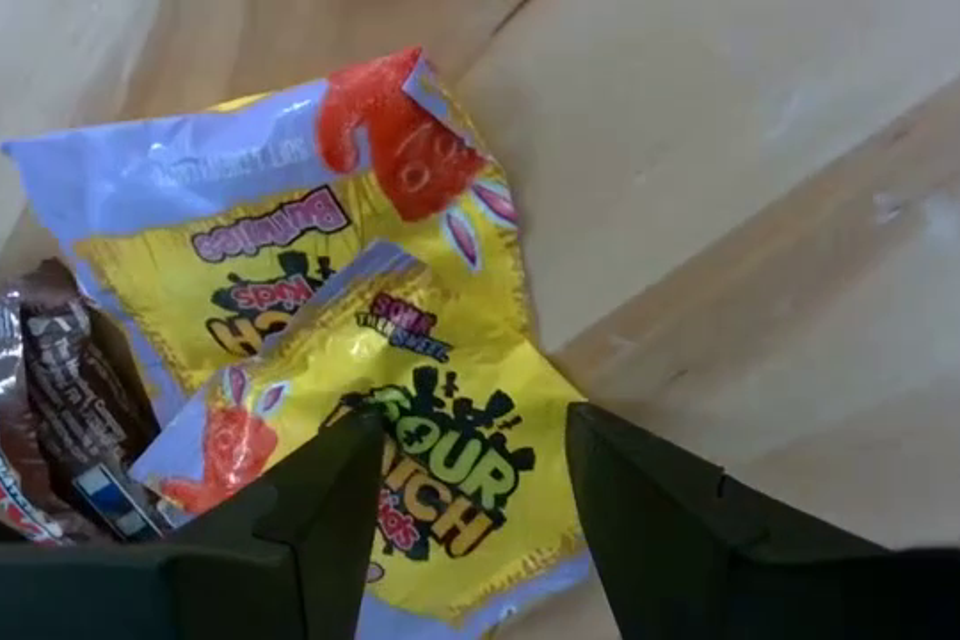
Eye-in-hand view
measured fingertip distance to the brown bar near [18, 418]: 8.8 cm
